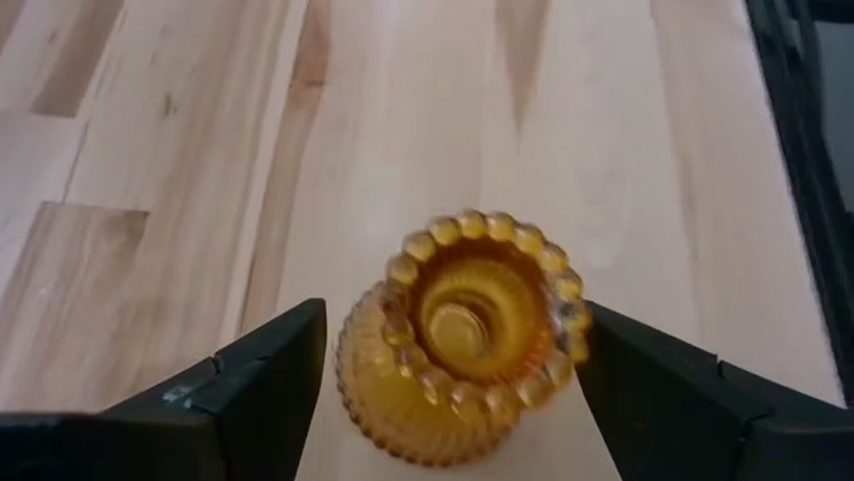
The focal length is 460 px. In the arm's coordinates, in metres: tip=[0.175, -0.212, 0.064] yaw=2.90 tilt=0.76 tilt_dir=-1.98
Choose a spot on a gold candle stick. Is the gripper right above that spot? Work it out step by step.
Gold candle stick: pixel (491, 265)
Spot straight below the gripper: (447, 323)
Offset right in the image: about 0.005 m
Offset up in the image: about 0.008 m
Image right, in the arm's axes = (cos(yaw), sin(yaw)) = (cos(2.90), sin(2.90)) = (-0.971, 0.239)
Image up, in the arm's axes = (-sin(yaw), cos(yaw)) = (-0.239, -0.971)
Move = offset right * image right + offset up * image up = 0.005 * (-0.971, 0.239) + 0.008 * (-0.239, -0.971) = (-0.007, -0.007) m
New position = tip + move = (0.175, -0.212) + (-0.007, -0.007) = (0.168, -0.219) m
Distance to move = sqrt((-0.007)^2 + (-0.007)^2) = 0.010 m
Lined up (within 0.02 m)? 0.010 < 0.02, so yes
